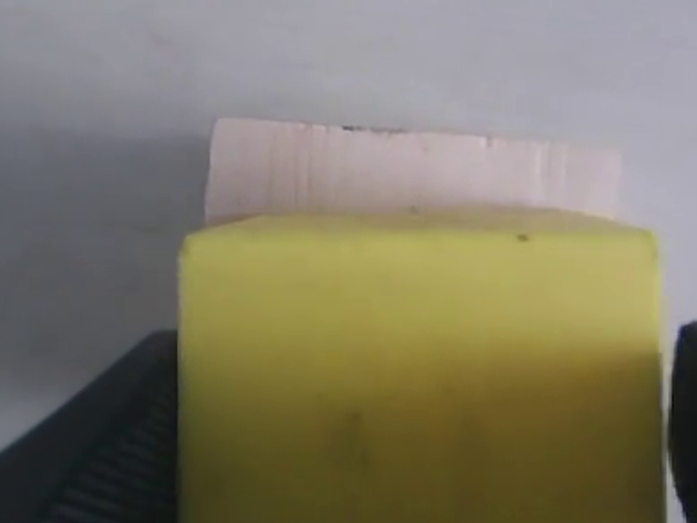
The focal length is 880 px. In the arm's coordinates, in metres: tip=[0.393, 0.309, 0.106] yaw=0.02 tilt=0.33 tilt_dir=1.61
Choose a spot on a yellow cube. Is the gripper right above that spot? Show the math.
Yellow cube: at (420, 423)
Where the gripper would land: (438, 394)
Gap right in the picture ≈ -0.002 m
Gap up in the picture ≈ 0.003 m
Picture right, in the arm's axes = (cos(yaw), sin(yaw)) = (cos(0.02), sin(0.02)) = (1.000, 0.020)
Picture up, in the arm's axes = (-sin(yaw), cos(yaw)) = (-0.020, 1.000)
Move = gap right × picture right + gap up × picture up = -0.002 × (1.000, 0.020) + 0.003 × (-0.020, 1.000) = (-0.002, 0.003) m
Goal = tip + move = (0.393, 0.309) + (-0.002, 0.003) = (0.391, 0.312) m
Distance to move = √((-0.002)² + 0.003²) = 0.004 m
Lined up (within 0.02 m)? 0.004 < 0.02, so yes
